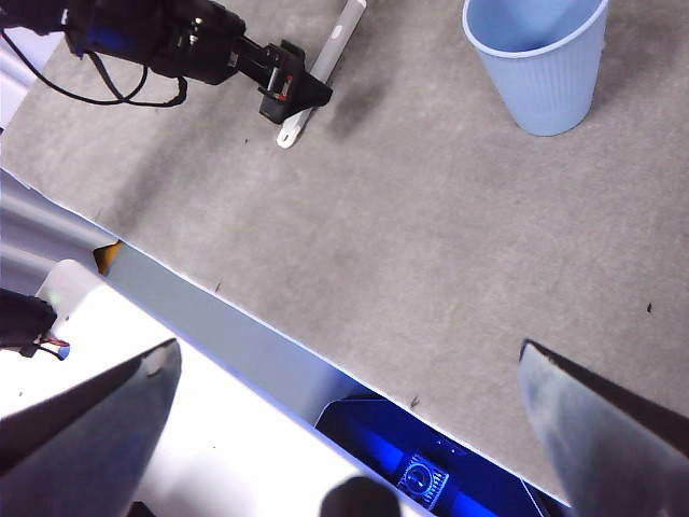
dist the spot at pixel 523,288 to the spot at pixel 390,490? I need it in meters.

0.168 m

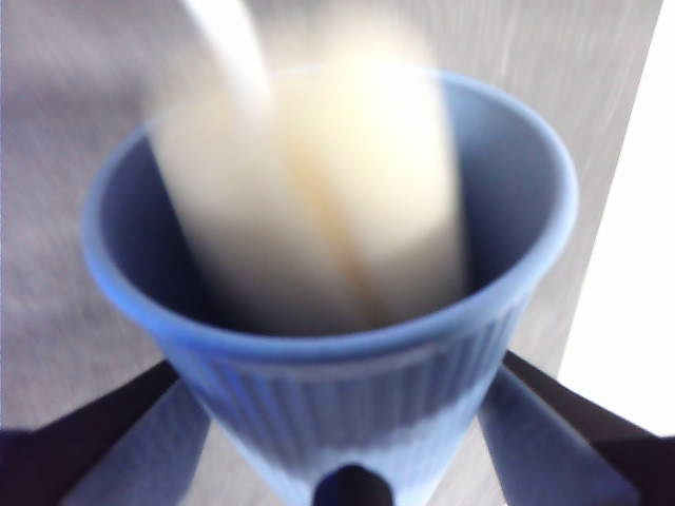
dist the spot at pixel 178,406 to the spot at pixel 122,395? I need it in meters.

0.012 m

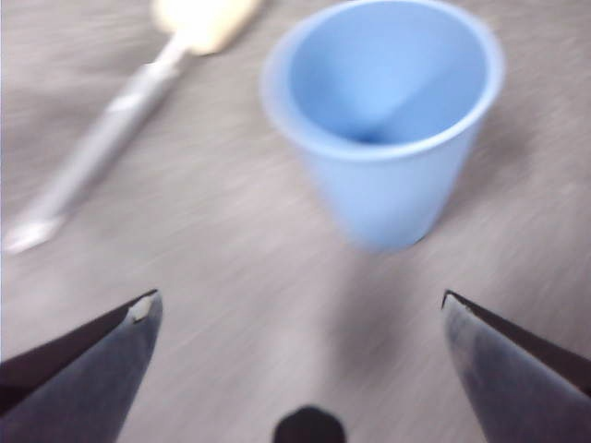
dist the spot at pixel 274,339 to the spot at pixel 506,76? I need it in meters.

0.225 m

